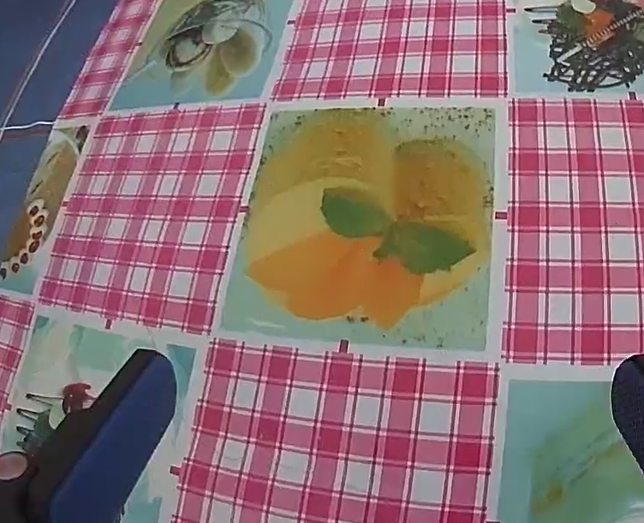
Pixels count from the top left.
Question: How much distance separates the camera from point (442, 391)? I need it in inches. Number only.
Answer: 7.4

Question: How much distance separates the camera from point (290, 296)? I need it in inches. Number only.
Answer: 8.8

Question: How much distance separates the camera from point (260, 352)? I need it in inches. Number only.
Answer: 8.6

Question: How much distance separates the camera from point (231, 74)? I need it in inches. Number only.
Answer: 11.2

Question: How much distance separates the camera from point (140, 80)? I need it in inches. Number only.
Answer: 12.2

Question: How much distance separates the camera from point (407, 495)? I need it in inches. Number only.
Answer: 7.0

